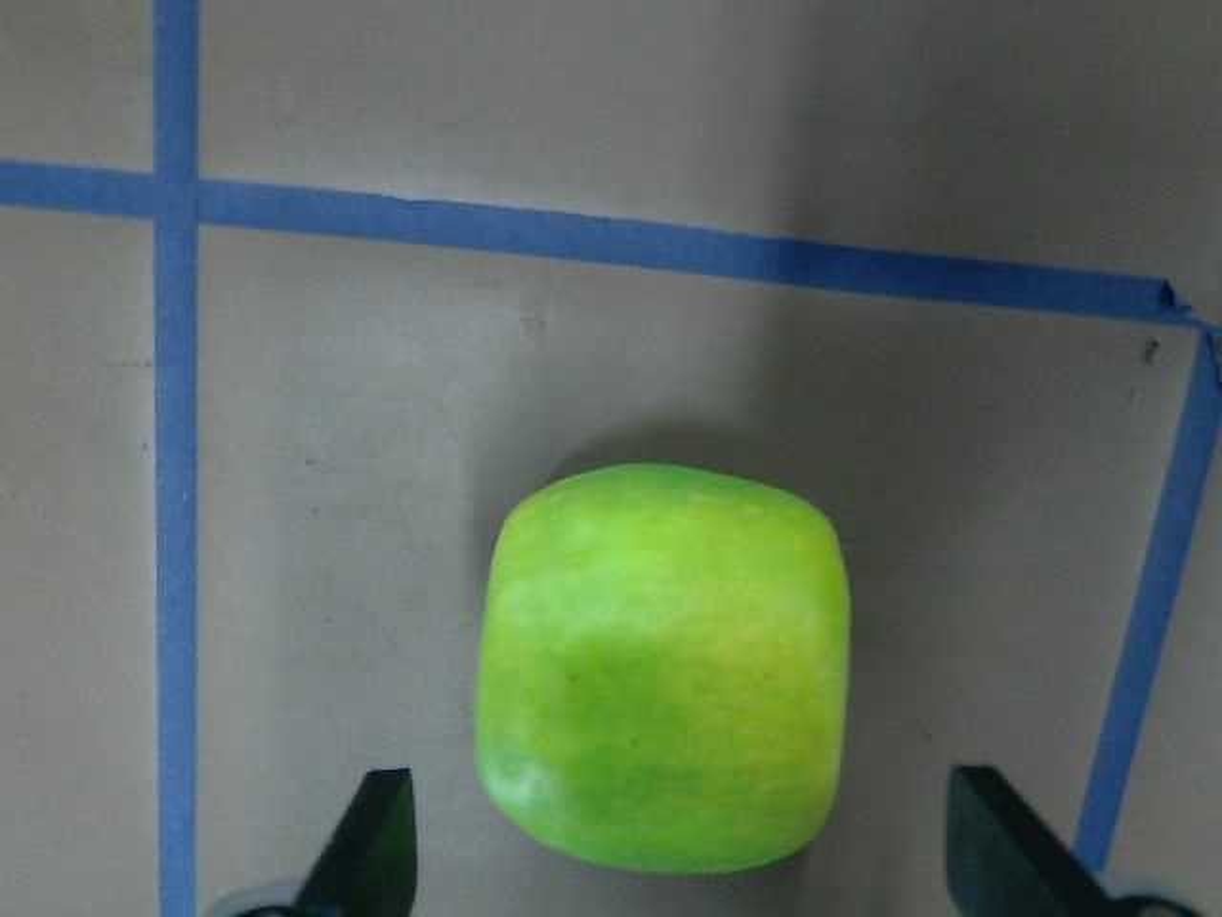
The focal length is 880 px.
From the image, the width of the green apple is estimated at 6.5 cm.
